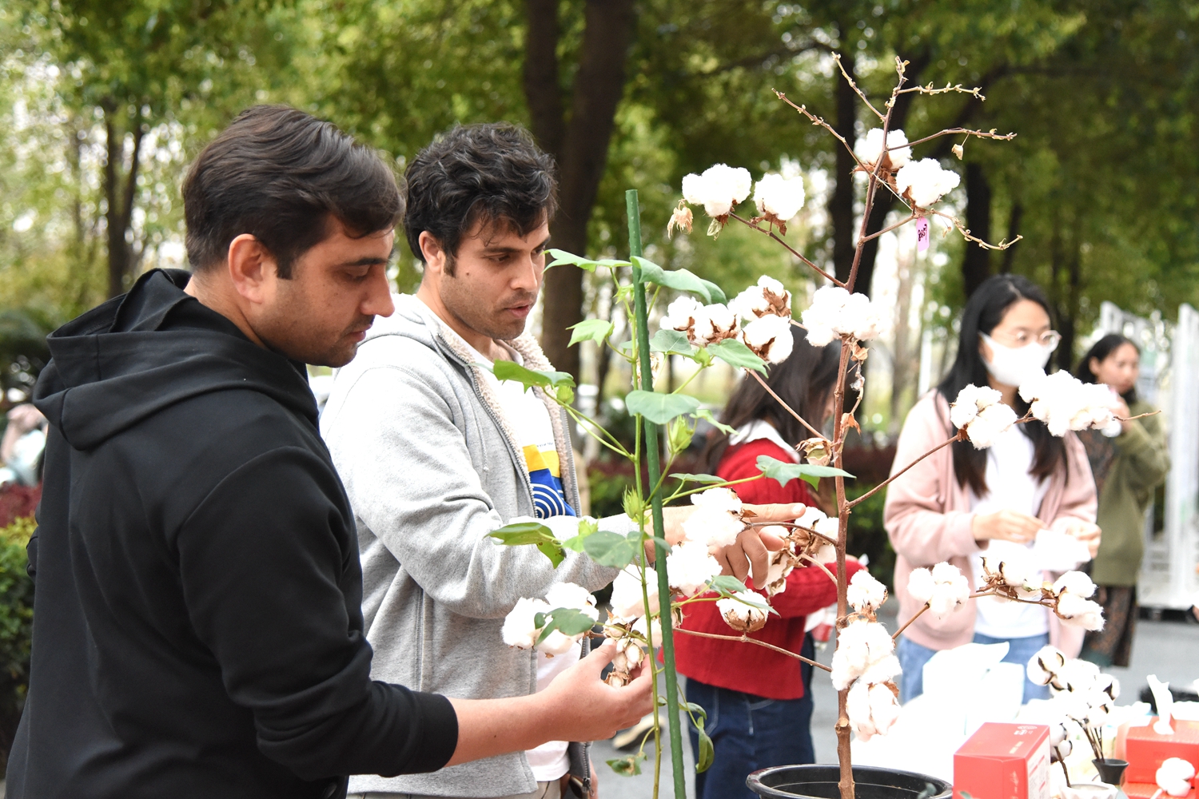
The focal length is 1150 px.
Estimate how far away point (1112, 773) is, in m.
2.078
